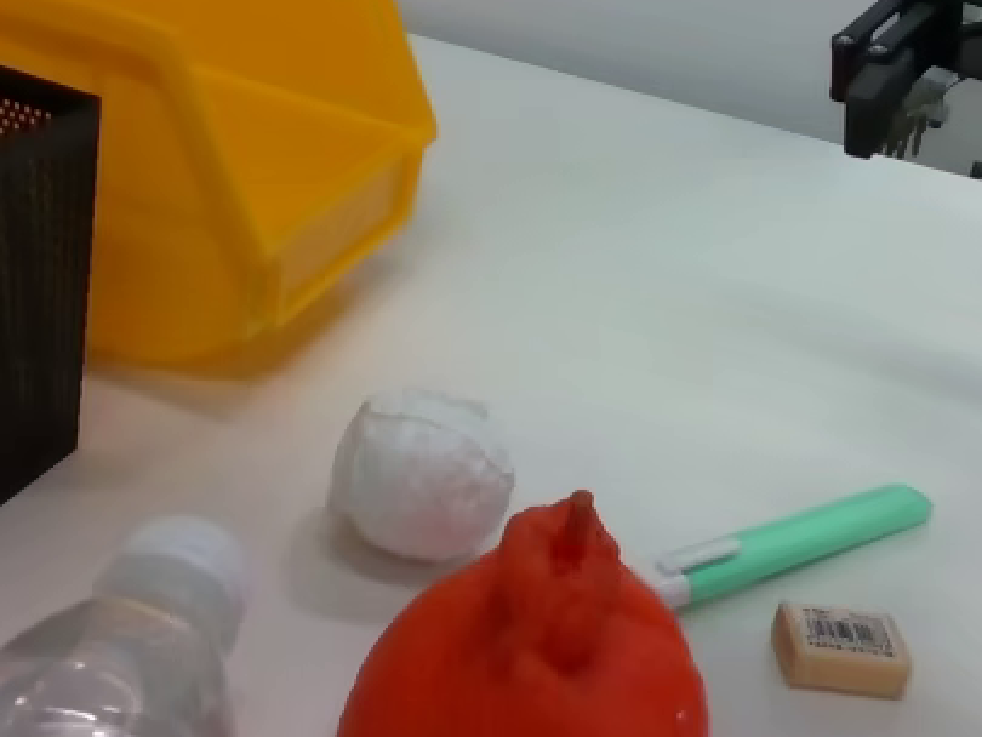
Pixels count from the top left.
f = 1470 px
[request] Give me the width of the paper ball seen at (420,471), please. No need to be exact. Reply in plain English.
[reply] A gripper closing on the paper ball seen at (420,471) needs an opening of about 5 centimeters.
[request] As seen in the photo, which lies farther from the camera: the paper ball seen at (420,471) or the bin seen at (236,42)? Reply in plain English.
[reply] Between the paper ball seen at (420,471) and the bin seen at (236,42), the one lying at greater depth is the bin.
